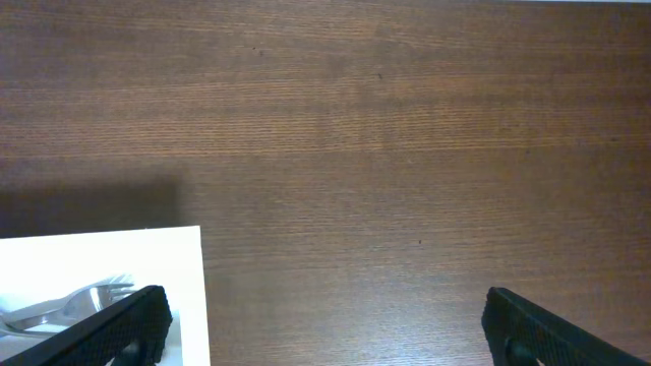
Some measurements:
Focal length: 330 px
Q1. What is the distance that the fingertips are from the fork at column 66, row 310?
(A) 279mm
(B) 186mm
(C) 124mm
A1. (A)

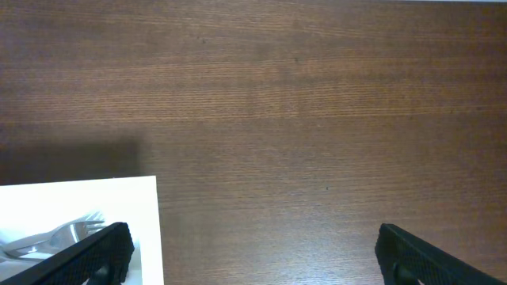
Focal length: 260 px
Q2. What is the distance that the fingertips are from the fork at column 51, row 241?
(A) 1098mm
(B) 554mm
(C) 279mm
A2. (C)

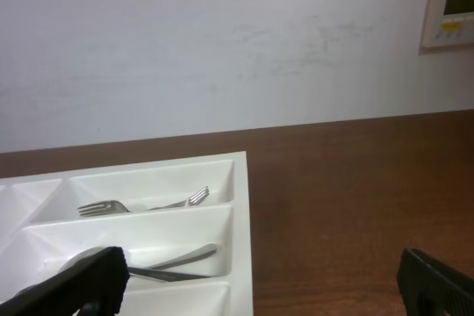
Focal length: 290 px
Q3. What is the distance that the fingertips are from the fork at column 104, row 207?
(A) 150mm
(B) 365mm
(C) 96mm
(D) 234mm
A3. (B)

